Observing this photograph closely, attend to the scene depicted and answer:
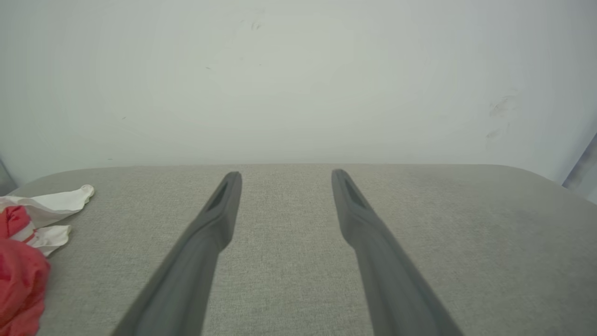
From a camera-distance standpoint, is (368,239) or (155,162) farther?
(155,162)

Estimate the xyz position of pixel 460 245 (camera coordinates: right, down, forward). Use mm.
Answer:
(207, 106, 282)

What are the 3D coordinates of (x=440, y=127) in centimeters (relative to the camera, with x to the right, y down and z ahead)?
(43.1, -10.1, 67.3)

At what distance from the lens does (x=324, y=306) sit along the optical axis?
20.7cm

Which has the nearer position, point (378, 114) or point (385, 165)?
point (385, 165)

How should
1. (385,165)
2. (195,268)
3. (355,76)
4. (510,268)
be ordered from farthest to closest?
(355,76), (385,165), (510,268), (195,268)

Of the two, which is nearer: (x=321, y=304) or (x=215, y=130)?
(x=321, y=304)

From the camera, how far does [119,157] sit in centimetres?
57.3

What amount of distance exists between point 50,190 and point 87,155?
25.5 cm

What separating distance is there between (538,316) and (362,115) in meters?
0.502

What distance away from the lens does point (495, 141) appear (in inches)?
28.67

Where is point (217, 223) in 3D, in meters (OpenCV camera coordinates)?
(-0.027, 0.021, 0.078)

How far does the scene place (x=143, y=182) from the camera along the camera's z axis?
0.374m

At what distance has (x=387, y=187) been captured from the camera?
15.63 inches

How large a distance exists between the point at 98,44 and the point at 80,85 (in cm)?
10.4

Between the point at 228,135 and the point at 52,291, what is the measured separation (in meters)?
0.437

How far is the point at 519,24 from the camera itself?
57.2cm

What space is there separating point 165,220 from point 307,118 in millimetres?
411

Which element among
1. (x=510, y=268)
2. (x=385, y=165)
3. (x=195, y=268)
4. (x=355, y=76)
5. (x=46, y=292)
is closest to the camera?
(x=195, y=268)

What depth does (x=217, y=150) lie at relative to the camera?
23.64 inches

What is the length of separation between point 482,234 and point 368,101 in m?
0.403

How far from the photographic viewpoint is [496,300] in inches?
8.61

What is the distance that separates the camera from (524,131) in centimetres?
73.0
